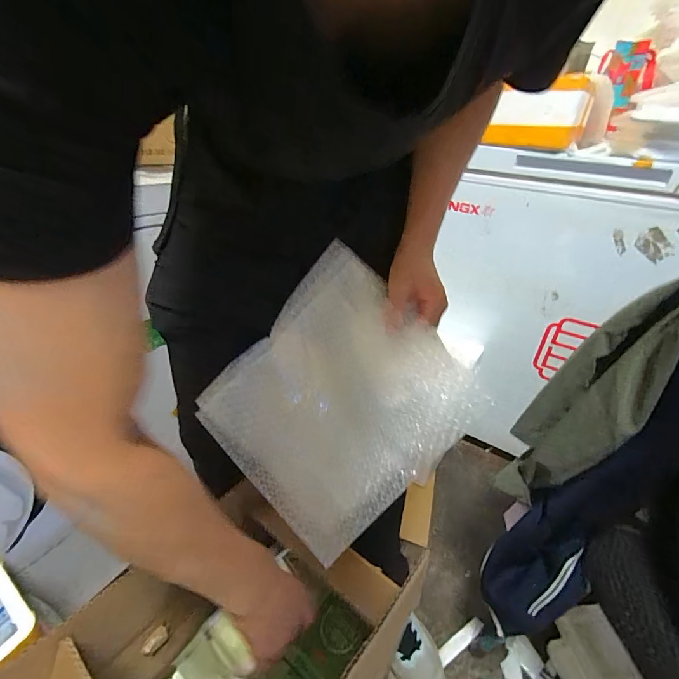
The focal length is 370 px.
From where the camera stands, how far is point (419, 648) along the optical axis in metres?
0.67

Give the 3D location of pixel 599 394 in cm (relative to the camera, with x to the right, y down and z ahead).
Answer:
(29.9, 6.3, 42.2)

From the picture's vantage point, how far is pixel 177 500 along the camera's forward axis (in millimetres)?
272

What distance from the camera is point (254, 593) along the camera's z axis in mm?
351

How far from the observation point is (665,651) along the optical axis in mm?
390

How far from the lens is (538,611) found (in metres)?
0.54

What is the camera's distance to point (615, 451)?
420 mm

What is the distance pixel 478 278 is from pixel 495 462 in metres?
0.57

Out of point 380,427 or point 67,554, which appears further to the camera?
point 67,554

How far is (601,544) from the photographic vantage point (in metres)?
0.47

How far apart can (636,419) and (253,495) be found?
0.49 metres

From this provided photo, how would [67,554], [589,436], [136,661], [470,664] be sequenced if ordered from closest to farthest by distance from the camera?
1. [589,436]
2. [136,661]
3. [67,554]
4. [470,664]

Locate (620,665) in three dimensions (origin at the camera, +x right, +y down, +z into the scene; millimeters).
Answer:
(504, 585, 658)

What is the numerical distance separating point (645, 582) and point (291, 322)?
1.694 feet

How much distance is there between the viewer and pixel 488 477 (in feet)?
3.50

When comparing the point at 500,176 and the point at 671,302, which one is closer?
the point at 671,302

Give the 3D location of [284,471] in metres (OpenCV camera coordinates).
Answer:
(-0.070, 0.167, 0.464)

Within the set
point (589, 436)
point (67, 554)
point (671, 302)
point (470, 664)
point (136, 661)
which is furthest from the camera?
point (470, 664)

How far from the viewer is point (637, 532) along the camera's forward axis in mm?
437

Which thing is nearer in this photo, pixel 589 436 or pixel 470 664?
pixel 589 436

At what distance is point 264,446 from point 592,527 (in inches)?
17.36

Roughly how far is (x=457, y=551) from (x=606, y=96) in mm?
1092

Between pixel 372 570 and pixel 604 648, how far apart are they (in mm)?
493
